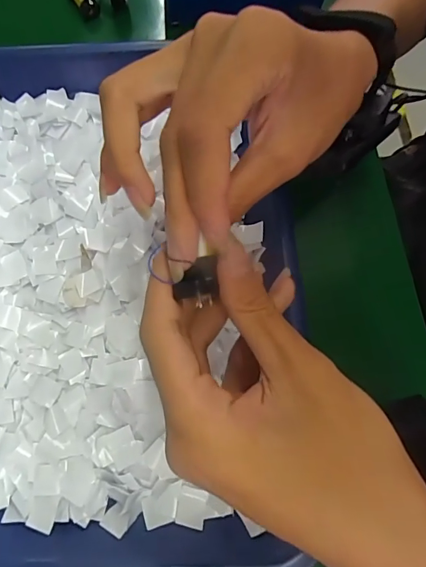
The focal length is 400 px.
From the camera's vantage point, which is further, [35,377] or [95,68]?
[95,68]

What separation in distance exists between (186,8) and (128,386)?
29.6cm

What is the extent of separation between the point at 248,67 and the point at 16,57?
0.753 feet

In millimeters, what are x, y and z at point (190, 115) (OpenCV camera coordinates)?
(-8, -59, 134)

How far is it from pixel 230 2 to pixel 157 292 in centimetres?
27.4

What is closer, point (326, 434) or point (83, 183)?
point (326, 434)

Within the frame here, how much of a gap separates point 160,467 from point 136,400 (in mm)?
38

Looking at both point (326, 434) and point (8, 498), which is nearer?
point (326, 434)

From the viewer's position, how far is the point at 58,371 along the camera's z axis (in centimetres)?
24.6

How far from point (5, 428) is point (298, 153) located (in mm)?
226

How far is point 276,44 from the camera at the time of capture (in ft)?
0.442

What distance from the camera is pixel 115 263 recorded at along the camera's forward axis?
0.259 metres

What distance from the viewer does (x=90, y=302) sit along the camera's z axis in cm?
25.3

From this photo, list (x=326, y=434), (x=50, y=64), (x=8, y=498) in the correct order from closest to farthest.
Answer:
(x=326, y=434)
(x=8, y=498)
(x=50, y=64)

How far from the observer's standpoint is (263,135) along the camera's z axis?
0.166m

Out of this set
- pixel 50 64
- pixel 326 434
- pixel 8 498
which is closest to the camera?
pixel 326 434

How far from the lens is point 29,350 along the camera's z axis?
0.807 ft

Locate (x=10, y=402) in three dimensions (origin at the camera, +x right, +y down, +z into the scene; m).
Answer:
(-0.125, 0.072, 0.239)

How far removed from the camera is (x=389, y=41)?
205 mm

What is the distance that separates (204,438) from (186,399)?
14 mm

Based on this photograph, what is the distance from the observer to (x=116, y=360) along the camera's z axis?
0.251 metres

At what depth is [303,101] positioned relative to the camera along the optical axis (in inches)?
6.56

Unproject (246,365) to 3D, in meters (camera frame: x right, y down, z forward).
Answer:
(0.013, 0.035, 0.193)
